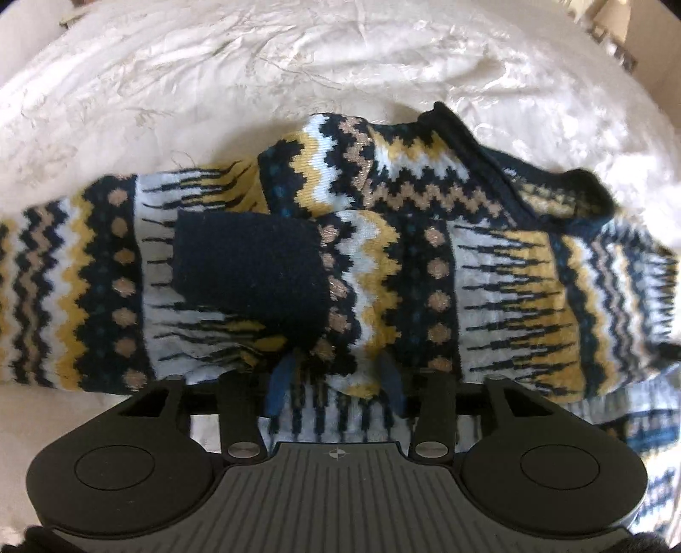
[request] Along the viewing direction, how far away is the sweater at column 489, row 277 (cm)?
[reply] Approx. 16.2 centimetres.
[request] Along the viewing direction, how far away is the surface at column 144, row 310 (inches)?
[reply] Approx. 5.1 inches.
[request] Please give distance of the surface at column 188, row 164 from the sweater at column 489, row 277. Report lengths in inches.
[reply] Approx. 7.4 inches.
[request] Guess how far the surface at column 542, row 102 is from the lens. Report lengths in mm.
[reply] Approx. 276 millimetres.
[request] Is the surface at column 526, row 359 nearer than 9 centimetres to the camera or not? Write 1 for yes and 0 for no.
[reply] 0
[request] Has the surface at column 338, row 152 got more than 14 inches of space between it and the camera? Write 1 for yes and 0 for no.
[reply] 0
